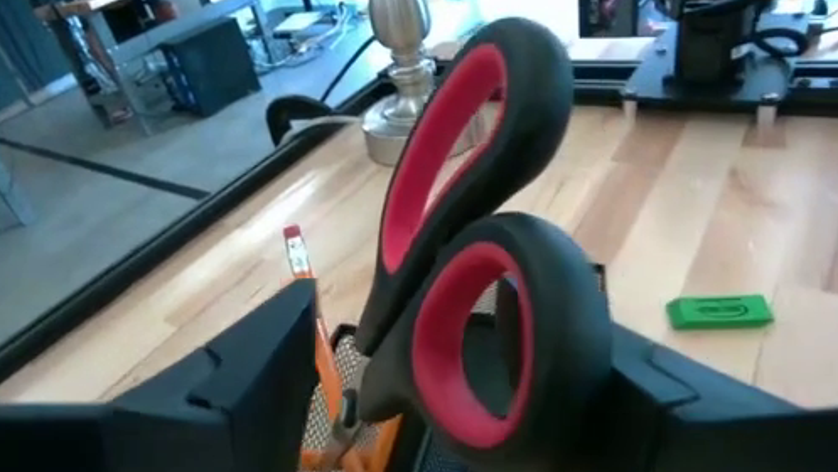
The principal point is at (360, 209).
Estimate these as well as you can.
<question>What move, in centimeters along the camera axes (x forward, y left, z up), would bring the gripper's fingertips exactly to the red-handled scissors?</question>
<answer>[-2.4, -0.5, 1.3]</answer>
